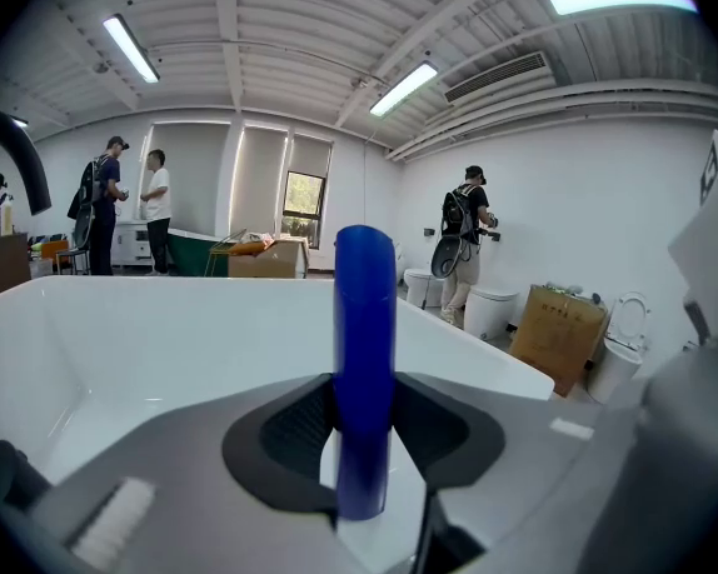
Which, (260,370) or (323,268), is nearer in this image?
(260,370)

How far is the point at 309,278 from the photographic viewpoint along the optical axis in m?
3.231

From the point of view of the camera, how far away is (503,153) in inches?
68.54

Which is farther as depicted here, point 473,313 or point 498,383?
point 473,313

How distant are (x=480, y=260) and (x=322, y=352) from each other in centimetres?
241.8

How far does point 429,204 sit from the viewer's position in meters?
2.972

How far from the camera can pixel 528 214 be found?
1.607 meters

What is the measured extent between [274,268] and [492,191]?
2.786 meters

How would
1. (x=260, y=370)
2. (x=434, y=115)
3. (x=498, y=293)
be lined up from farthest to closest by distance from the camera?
1. (x=434, y=115)
2. (x=498, y=293)
3. (x=260, y=370)

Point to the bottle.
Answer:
(363, 378)

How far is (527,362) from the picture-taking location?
1053mm

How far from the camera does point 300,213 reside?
10.782ft

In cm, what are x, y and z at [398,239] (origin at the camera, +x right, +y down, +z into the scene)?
(80.4, -97.7, 374.3)

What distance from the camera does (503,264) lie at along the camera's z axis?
192.4 cm

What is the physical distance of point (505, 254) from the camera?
1894 mm

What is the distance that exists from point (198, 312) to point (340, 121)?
3.431 meters

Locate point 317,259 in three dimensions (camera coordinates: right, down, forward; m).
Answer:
(-0.796, -0.522, 3.517)

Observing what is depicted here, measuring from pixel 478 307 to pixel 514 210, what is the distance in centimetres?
134.0
